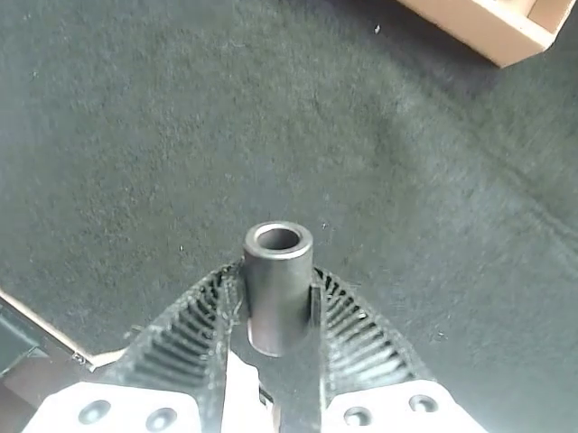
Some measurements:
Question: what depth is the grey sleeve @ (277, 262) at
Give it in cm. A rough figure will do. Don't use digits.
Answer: Eleven centimetres

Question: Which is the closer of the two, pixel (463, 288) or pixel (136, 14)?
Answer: Pixel (136, 14)

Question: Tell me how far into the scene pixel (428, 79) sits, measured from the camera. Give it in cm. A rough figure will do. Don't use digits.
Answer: Twenty-six centimetres

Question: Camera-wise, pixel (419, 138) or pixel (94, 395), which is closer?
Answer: Pixel (94, 395)

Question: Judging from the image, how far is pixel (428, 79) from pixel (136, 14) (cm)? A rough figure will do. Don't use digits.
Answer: Eighteen centimetres

